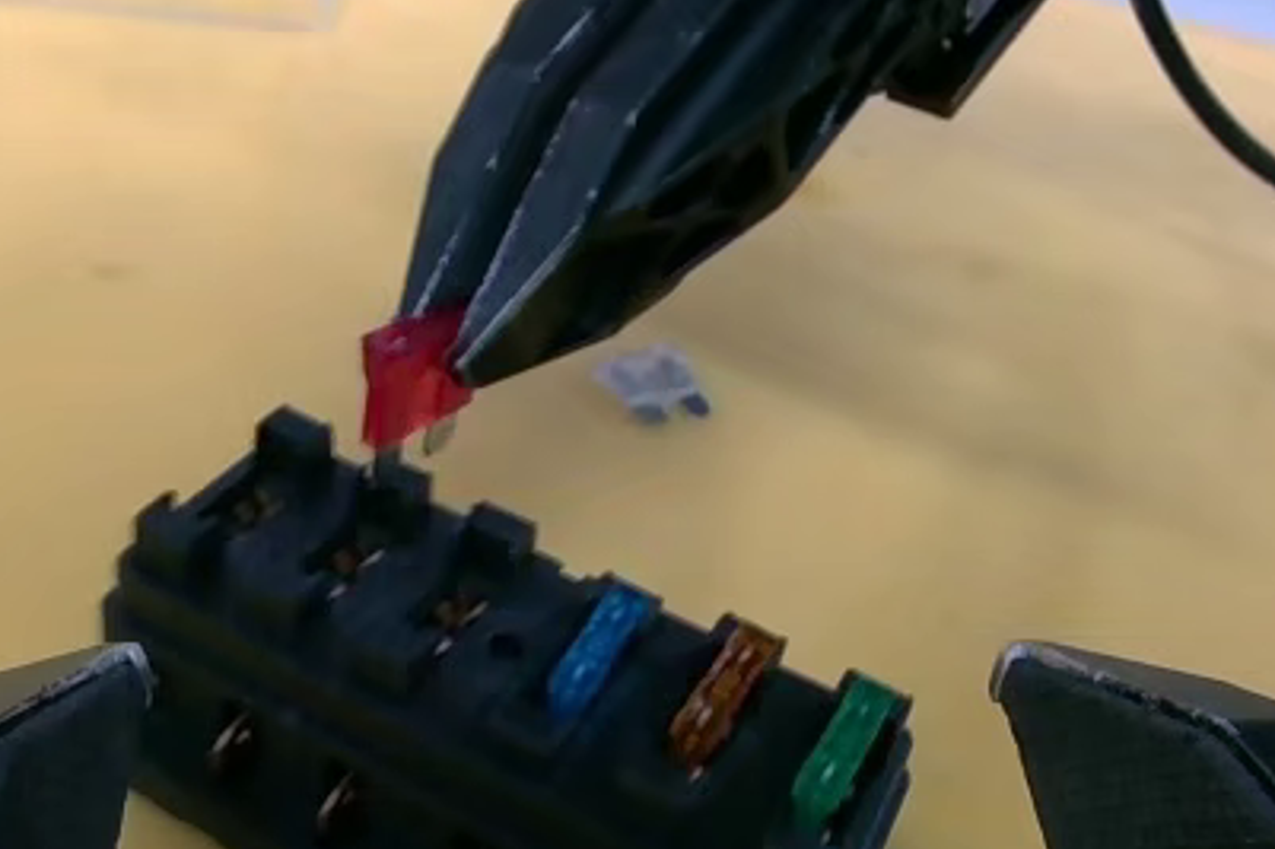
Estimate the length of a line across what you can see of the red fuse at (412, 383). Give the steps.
True size ≈ 1.3 cm
Endpoints: (405, 318), (418, 435)
Apparent size = √((418 − 405)² + (435 − 318)²) = 118 px
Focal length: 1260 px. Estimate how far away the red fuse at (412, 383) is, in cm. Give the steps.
Distance = focal length × true size / apparent size = 1260 × 1.3 / 118 = 13.9 cm
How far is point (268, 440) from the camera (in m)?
0.156
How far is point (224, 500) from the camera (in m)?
0.153
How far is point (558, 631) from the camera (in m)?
0.144
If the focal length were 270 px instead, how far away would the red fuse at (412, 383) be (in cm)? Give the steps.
Distance = focal length × true size / apparent size = 270 × 1.3 / 118 = 3.0 cm
